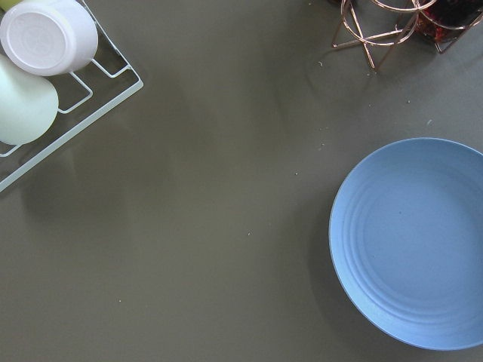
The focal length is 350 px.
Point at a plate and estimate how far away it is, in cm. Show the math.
Position in the image: (406, 228)
Endpoints: (406, 139), (406, 342)
Apparent size = 342 - 139 = 203 px
Physical size ~ 21.6 cm
Distance = focal length * physical size / apparent size = 350 * 21.6 / 203 = 37.2 cm
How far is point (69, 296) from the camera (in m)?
0.40
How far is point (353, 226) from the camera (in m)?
0.40
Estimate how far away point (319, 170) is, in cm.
41.9
